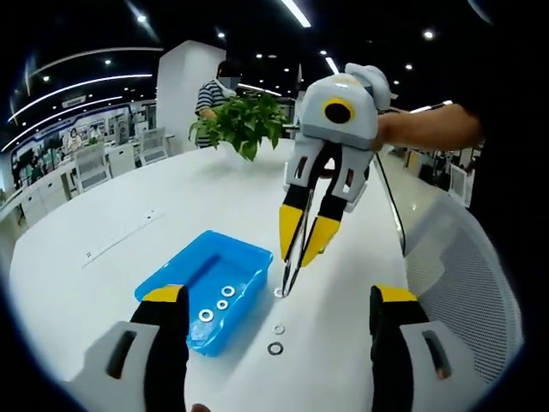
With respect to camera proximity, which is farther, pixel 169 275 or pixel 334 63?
pixel 334 63

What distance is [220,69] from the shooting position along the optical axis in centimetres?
127.3

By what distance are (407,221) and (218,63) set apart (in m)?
4.304

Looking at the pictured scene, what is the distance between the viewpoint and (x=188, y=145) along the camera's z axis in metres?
2.642

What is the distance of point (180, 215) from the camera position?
0.412 m

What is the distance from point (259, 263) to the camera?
259 millimetres

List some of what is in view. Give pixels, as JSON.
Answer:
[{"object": "washer", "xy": [279, 293]}]

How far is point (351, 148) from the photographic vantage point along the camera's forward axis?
0.170 metres

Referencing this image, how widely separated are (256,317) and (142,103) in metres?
6.321

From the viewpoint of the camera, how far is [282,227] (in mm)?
157

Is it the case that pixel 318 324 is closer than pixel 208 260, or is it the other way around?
pixel 318 324

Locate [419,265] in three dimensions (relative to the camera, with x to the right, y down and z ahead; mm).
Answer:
(320, 134, 305)

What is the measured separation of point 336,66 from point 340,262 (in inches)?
193.21

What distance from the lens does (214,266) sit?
0.911ft

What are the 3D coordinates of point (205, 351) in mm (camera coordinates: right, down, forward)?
(-71, 141, 124)

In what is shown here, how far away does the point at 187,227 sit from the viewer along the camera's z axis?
372mm

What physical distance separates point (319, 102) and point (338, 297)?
256 millimetres

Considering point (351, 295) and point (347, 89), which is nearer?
point (347, 89)
